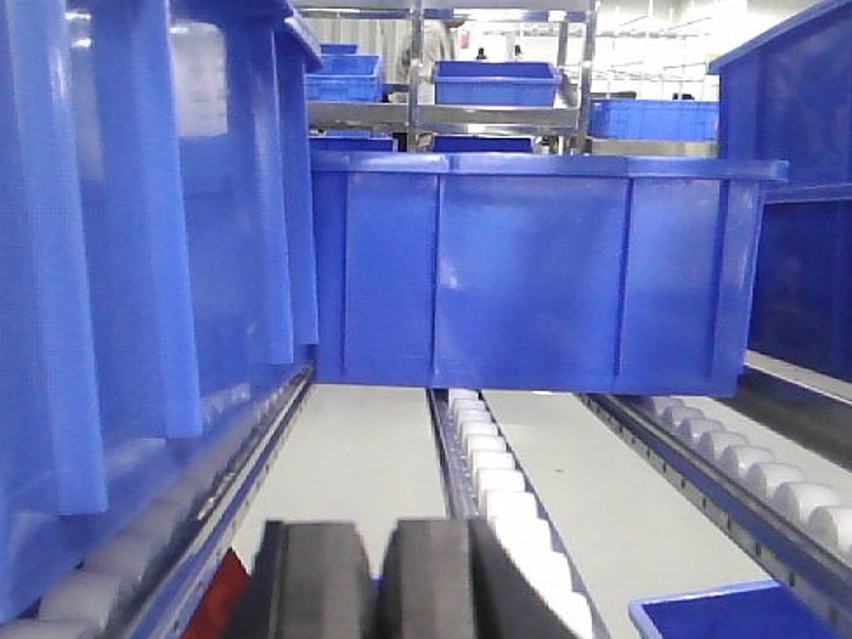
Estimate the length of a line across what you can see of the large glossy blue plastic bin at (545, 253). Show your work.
True size ≈ 16.4 cm
Endpoints: (542, 387), (548, 157)
Size in pixels = sqrt((548 - 542)^2 + (387 - 157)^2) = 230 px
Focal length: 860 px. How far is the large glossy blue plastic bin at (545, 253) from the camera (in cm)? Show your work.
Depth = focal length * true size / size in pixels = 860 * 16.4 / 230 = 61.3 cm
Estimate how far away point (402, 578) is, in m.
0.092
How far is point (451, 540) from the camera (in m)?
0.098
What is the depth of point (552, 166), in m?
0.597
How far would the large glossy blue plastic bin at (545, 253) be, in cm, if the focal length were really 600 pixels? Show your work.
Depth = focal length * true size / size in pixels = 600 * 16.4 / 230 = 42.8 cm
